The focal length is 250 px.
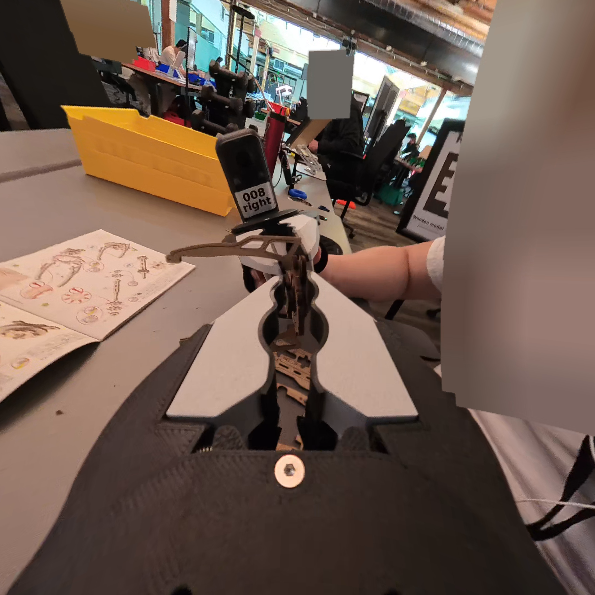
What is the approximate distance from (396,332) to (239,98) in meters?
1.049

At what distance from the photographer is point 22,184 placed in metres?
0.379

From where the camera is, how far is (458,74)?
4.817 metres

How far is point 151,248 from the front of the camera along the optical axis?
34.8 cm

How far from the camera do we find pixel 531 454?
23.4 centimetres

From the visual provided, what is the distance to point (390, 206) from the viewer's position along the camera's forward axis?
494.9 centimetres

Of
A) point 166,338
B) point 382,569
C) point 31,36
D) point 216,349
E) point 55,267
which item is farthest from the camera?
point 31,36

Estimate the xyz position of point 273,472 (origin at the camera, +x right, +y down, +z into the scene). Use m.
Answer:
(-0.005, 0.036, 0.051)

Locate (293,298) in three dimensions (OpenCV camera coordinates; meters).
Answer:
(-0.002, 0.001, 0.142)

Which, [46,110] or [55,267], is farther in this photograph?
[46,110]

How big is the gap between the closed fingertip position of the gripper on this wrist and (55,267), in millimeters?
286

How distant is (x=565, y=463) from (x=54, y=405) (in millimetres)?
403

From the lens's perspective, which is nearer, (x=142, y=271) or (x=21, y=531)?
(x=21, y=531)

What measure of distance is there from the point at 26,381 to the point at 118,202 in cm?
34.8

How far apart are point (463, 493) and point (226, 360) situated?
66mm

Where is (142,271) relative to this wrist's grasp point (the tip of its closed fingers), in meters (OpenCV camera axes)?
(-0.190, -0.018, 0.153)

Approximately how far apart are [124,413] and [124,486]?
0.019m

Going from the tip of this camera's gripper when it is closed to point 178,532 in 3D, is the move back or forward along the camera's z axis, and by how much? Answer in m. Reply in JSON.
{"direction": "back", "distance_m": 0.110}

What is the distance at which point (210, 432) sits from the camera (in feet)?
0.204

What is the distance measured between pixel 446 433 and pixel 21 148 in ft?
2.513

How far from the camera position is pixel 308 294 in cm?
12.9

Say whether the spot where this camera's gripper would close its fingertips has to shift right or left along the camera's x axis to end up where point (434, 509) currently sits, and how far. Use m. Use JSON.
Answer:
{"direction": "right", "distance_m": 0.025}

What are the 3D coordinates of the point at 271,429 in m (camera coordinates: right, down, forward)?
(-0.021, 0.108, 0.204)

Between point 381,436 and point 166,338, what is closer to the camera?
point 381,436

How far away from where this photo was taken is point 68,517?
47 millimetres

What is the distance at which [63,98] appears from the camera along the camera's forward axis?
0.756 meters

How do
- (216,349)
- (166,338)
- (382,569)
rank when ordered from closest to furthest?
(382,569), (216,349), (166,338)
